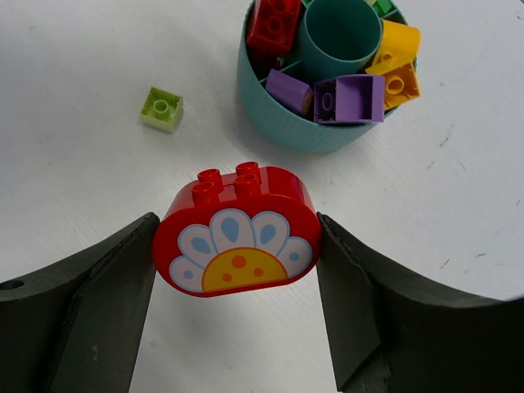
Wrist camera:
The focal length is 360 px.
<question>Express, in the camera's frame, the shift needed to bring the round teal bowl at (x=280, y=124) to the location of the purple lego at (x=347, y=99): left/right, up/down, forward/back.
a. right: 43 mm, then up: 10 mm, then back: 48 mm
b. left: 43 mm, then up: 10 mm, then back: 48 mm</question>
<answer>a.</answer>
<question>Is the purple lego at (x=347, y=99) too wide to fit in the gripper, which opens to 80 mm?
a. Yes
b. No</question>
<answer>b.</answer>
